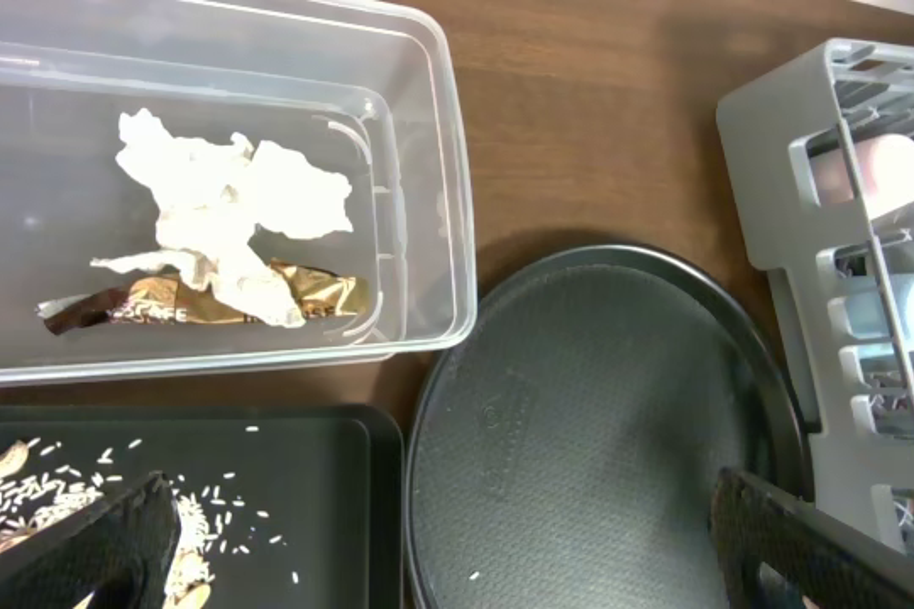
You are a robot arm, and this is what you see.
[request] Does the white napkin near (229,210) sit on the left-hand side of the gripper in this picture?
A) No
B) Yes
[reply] B
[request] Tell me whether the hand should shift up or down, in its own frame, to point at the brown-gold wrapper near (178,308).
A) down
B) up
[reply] A
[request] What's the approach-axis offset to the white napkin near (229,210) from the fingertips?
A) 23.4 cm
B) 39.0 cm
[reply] A
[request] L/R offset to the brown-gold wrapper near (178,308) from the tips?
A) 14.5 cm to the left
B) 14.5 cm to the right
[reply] A
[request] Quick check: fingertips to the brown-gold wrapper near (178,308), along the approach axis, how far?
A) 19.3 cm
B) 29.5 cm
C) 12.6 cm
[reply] A
